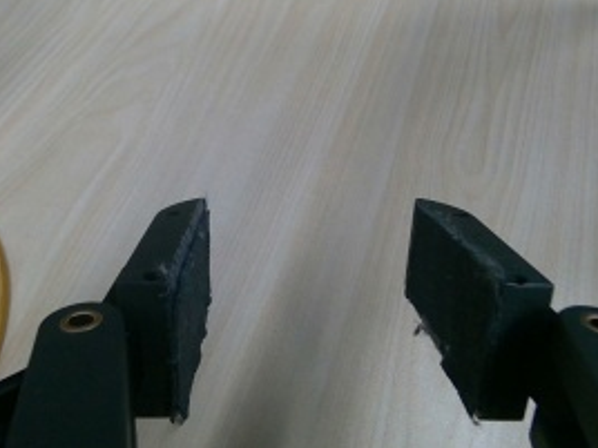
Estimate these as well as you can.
The spot at pixel [550, 34] appears at a camera distance of 27.6 cm.
The picture puts the spot at pixel [436, 52] at a depth of 26.5 cm.
Ranking the spot at pixel [534, 288] and the spot at pixel [313, 74] by depth, the farther comes out as the spot at pixel [313, 74].
Straight-line distance, the spot at pixel [585, 248] to the spot at pixel [436, 52]: 12.6 cm.
Measured from the camera, the spot at pixel [364, 406] is 17.1 cm away.
